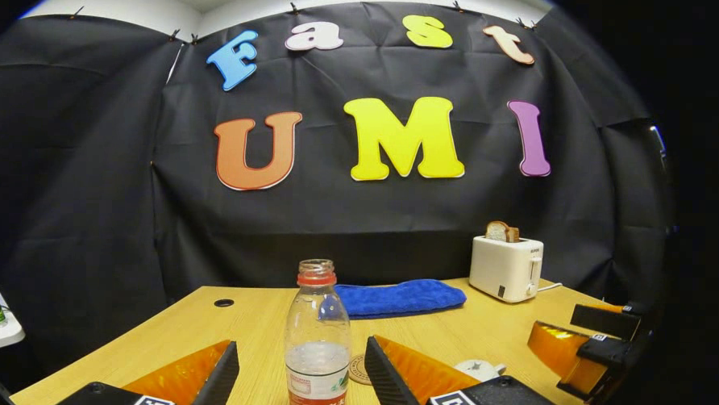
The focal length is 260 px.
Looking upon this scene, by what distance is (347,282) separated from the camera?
0.68 m

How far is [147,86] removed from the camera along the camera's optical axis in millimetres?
587

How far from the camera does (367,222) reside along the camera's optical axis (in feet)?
2.23

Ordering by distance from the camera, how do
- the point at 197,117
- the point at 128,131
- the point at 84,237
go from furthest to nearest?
1. the point at 197,117
2. the point at 128,131
3. the point at 84,237

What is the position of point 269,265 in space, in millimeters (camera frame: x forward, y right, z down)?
(664, -250, 201)

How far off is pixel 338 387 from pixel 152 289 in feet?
2.32

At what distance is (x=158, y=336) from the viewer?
0.29 m

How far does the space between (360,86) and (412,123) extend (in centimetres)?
20.8

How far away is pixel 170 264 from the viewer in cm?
60.1

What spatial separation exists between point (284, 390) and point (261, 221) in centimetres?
51.1

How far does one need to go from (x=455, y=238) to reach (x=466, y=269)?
0.406 feet

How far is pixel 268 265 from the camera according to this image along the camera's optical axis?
26.14 inches

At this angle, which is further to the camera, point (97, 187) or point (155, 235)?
point (155, 235)

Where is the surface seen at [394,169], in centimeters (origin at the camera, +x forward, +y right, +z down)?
(71.0, 10.0, -10.4)

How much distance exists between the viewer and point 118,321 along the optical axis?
0.40m

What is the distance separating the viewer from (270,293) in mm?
600

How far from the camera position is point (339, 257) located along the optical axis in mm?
672

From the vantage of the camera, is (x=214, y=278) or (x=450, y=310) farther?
(x=214, y=278)

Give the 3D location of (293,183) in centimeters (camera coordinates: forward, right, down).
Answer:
(68.0, -17.9, -6.1)

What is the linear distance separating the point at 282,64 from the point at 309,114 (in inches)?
10.90

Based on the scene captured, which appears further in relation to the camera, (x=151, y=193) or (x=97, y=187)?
(x=151, y=193)

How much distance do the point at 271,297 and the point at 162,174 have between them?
547 millimetres

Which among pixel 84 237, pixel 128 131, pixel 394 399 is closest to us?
pixel 394 399
